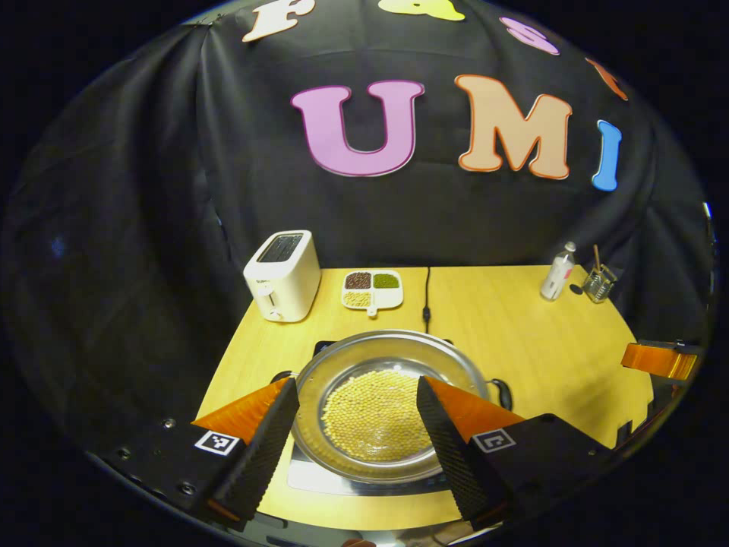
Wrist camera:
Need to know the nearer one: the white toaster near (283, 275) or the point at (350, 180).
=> The white toaster near (283, 275)
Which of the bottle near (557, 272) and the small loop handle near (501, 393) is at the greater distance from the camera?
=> The bottle
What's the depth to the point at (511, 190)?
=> 0.541m
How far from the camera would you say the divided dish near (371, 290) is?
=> 0.620m
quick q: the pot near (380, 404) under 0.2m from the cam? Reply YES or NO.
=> NO
